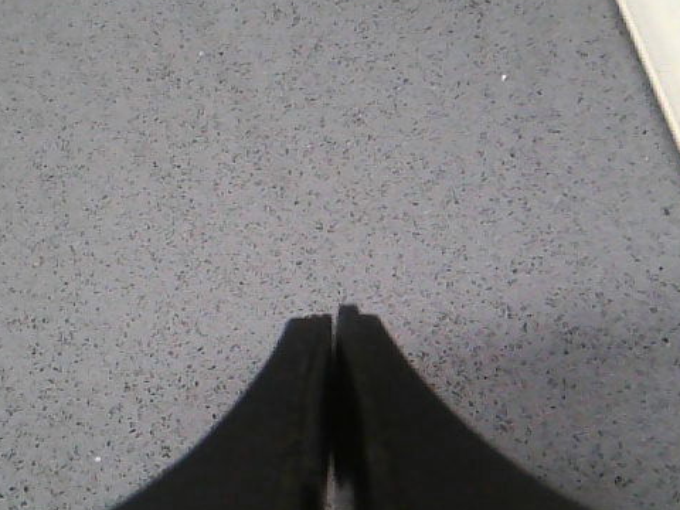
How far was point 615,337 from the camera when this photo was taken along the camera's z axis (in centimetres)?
30.9

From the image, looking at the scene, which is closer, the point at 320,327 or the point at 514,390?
the point at 320,327

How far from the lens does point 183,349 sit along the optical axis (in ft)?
1.18

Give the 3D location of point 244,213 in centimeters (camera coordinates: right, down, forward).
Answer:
(-5.3, -2.3, 38.0)

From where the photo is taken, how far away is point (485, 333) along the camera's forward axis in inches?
12.75

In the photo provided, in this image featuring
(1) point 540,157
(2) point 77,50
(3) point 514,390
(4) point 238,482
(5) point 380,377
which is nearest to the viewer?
(4) point 238,482

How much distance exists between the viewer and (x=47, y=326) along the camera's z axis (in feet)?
1.26

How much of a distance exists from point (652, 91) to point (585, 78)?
3.2cm

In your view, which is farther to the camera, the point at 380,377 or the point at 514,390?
the point at 514,390

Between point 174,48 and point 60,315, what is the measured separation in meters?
0.18

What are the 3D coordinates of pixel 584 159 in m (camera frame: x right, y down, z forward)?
(0.121, -0.047, 0.343)

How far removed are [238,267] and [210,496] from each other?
303 millimetres

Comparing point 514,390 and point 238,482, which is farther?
point 514,390

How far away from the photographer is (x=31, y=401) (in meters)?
0.37

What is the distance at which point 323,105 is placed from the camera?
394 mm

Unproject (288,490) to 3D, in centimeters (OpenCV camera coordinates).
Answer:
(-0.5, 2.3, 6.9)

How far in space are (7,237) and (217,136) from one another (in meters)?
0.14

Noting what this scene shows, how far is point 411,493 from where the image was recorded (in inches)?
2.69

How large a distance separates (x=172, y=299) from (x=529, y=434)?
0.621 ft

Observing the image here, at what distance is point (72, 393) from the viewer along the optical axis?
14.40 inches

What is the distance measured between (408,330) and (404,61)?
0.517 ft

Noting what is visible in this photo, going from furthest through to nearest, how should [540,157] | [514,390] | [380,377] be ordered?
[540,157] → [514,390] → [380,377]

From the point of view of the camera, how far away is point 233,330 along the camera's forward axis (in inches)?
14.01
